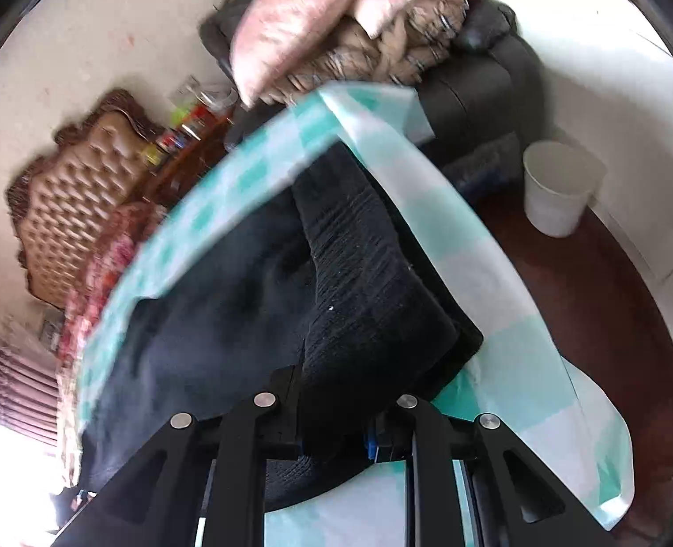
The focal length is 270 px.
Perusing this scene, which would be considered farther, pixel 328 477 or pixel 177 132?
pixel 177 132

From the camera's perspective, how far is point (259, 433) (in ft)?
0.203

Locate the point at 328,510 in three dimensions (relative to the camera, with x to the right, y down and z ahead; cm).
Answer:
(-0.4, 14.7, 12.1)

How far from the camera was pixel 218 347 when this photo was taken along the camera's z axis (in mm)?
194

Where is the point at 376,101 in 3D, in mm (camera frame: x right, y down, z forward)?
(68, -293, 394)

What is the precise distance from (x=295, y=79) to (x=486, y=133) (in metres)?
0.487

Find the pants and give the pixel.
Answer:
(355,276)

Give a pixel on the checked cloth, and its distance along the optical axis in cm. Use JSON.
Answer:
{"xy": [486, 271], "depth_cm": 14.2}

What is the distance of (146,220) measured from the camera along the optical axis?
3.532ft

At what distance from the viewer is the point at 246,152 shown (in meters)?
0.416

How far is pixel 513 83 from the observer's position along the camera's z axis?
17.66 inches

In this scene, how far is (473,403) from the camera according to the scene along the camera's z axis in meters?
0.116

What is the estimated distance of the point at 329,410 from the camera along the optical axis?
0.072 m

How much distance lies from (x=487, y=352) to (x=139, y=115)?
1628mm

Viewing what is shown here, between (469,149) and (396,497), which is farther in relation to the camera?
(469,149)

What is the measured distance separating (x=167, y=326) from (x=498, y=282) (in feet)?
1.005

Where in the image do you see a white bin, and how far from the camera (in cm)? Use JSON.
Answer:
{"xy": [558, 187], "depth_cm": 59.0}

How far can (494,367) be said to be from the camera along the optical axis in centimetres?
11.9

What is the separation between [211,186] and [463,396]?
18.93 inches

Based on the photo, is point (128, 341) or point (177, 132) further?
point (177, 132)
